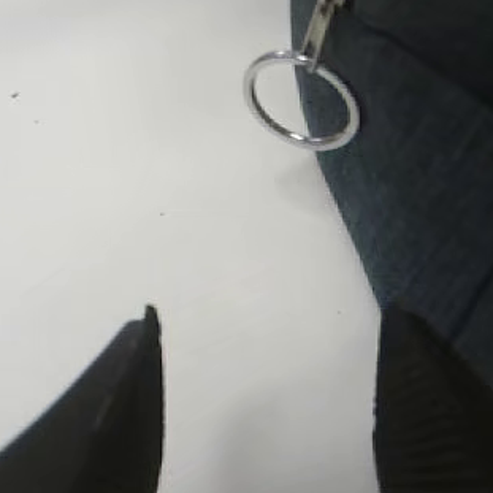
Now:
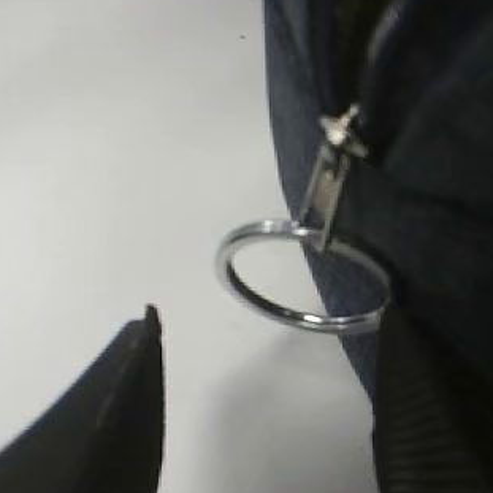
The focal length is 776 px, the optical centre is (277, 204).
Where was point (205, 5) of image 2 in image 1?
out of view
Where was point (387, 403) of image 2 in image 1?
on the gripper
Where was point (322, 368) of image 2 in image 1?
[306, 204]
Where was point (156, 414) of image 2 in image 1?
on the gripper
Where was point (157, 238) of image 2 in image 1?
[196, 103]
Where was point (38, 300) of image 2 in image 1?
[106, 134]
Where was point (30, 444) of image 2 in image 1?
on the gripper
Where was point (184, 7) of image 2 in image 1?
out of view
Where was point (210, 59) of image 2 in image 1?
out of view
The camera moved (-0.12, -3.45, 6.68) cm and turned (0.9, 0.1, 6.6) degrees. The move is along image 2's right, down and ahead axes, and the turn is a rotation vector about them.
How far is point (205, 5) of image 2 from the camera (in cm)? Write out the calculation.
In image 1: out of view, so can't triangulate
Depth by eye ≈ 24.0 cm
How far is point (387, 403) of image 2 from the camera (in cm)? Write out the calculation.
In image 1: it moves with the camera, so can't triangulate
Depth by eye ≈ 11.8 cm
